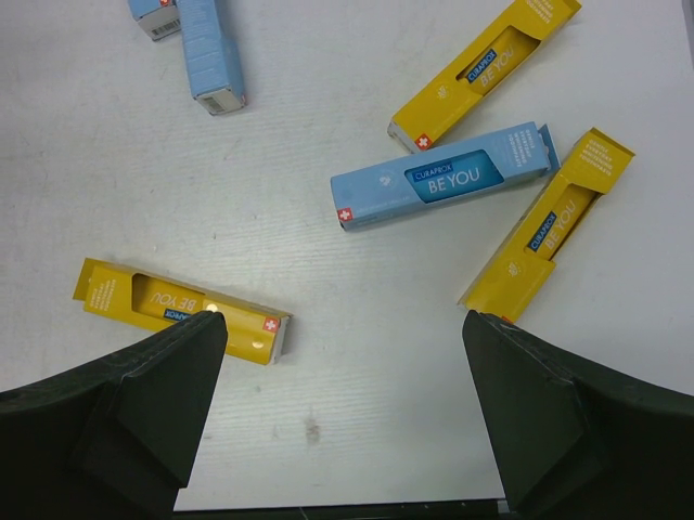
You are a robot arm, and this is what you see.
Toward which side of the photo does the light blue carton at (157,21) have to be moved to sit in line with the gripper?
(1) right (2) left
1
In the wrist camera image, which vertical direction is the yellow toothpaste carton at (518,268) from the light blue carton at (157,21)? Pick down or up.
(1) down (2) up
1
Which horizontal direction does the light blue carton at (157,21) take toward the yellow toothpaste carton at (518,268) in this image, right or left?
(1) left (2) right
2
